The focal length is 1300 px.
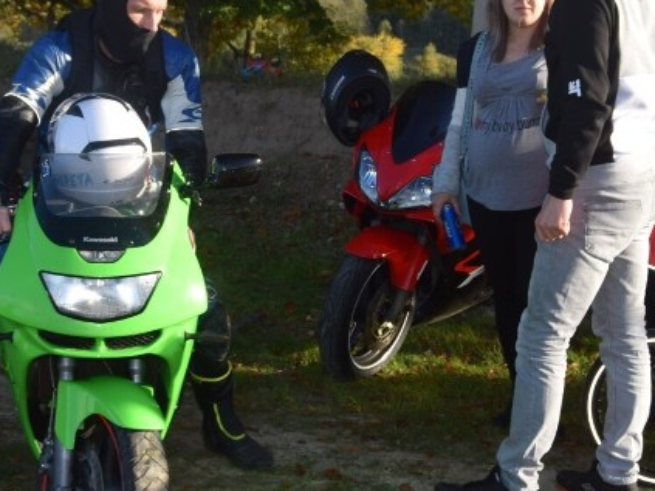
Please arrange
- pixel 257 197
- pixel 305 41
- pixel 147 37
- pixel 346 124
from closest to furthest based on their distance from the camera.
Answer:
pixel 147 37 → pixel 346 124 → pixel 257 197 → pixel 305 41

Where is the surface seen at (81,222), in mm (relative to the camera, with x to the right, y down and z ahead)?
(-754, -72, 4010)

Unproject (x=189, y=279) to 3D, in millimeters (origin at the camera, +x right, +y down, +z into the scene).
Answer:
(-437, 107, 4155)

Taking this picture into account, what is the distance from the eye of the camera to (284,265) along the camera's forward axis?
821 centimetres

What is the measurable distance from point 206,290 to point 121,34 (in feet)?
3.61

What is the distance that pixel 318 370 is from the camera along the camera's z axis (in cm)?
639

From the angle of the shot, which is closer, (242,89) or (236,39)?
(242,89)

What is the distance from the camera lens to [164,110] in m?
5.07

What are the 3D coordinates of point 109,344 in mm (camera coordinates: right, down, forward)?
(-658, 298, 3964)

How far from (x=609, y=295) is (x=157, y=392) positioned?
155 cm

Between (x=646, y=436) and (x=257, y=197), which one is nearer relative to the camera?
(x=646, y=436)

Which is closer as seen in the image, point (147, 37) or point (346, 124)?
point (147, 37)

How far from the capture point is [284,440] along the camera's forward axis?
18.0ft

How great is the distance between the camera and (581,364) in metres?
6.42

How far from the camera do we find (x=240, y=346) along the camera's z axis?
681cm

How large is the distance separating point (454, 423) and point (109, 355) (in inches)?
84.6

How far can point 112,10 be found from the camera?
4.86 metres

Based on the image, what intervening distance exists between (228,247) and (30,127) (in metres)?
3.96

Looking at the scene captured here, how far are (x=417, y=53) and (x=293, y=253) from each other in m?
6.64

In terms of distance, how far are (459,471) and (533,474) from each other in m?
0.68

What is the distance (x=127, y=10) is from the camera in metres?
4.84

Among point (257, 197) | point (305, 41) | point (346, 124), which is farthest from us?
point (305, 41)

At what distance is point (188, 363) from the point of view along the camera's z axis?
437 centimetres
